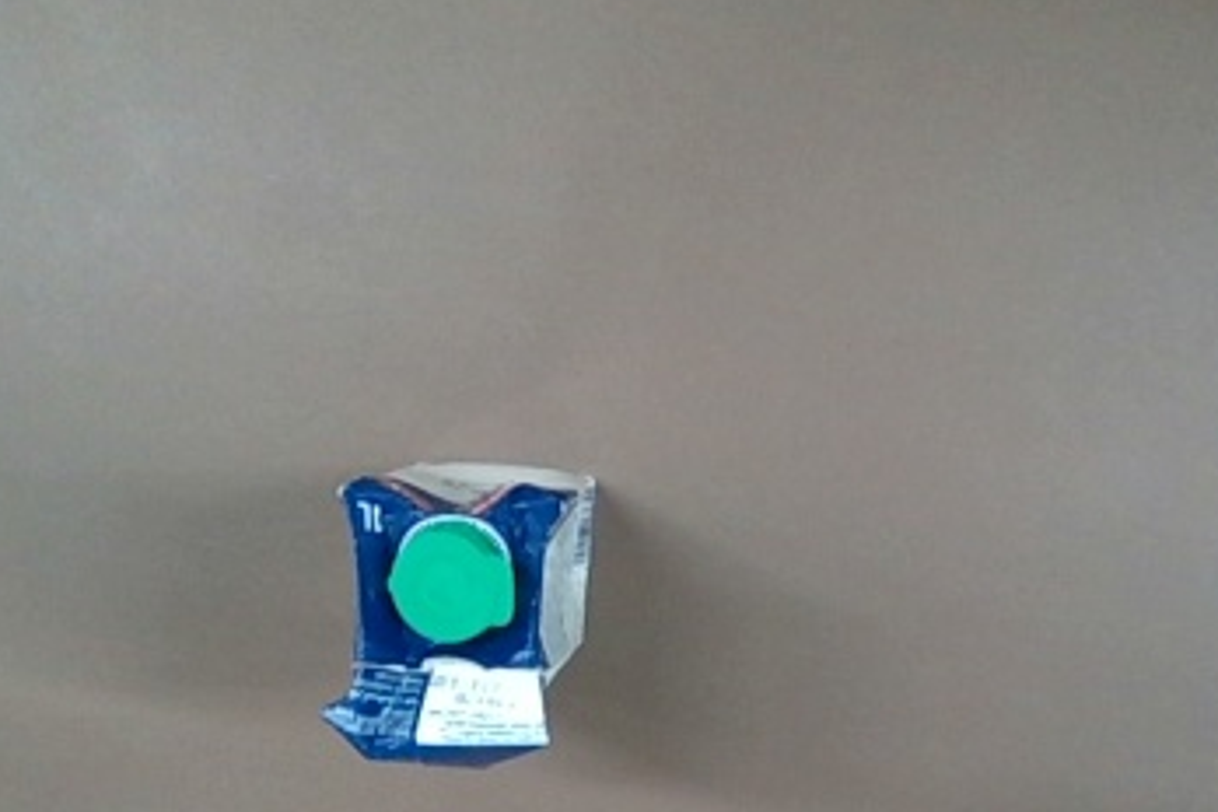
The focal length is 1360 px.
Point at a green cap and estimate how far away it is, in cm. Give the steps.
Pixel: (449, 575)
Endpoints: (451, 516), (451, 642)
Apparent size = 642 − 516 = 126 px
Actual size ≈ 3.3 cm
Distance = focal length × actual size / apparent size = 1360 × 3.3 / 126 = 35.6 cm
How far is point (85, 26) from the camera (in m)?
0.529
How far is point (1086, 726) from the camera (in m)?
0.574
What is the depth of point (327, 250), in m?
0.542
